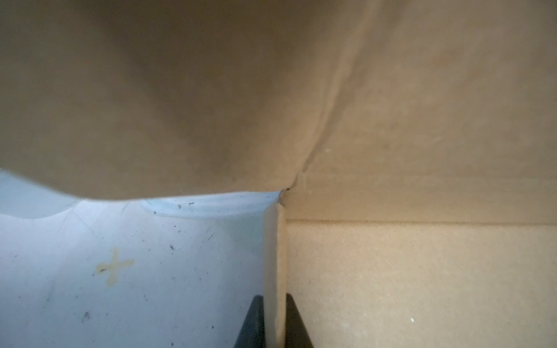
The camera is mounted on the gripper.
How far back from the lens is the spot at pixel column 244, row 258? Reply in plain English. I'd say 0.146 m.
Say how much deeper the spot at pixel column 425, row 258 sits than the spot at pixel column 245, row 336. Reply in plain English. 0.071 m.
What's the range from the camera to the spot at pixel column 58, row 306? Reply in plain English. 0.131 m or so.
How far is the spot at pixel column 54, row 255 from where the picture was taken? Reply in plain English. 0.142 m or so.
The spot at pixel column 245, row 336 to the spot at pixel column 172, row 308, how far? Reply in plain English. That's roughly 0.091 m.
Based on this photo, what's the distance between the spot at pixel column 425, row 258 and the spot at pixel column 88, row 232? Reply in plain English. 0.250 m
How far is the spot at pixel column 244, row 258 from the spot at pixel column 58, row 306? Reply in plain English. That's roughly 0.127 m.
